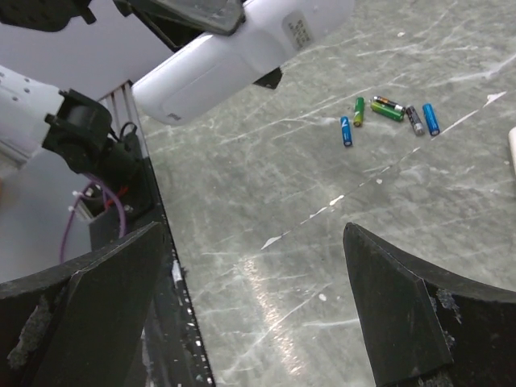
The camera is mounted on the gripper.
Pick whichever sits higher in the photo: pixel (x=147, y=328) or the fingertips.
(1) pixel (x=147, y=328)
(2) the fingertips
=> 2
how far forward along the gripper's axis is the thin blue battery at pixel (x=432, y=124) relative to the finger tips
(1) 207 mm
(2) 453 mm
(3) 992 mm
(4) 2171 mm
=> 1
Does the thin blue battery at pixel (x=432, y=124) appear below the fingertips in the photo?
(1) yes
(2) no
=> 2
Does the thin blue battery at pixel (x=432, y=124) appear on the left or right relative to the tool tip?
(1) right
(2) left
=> 1
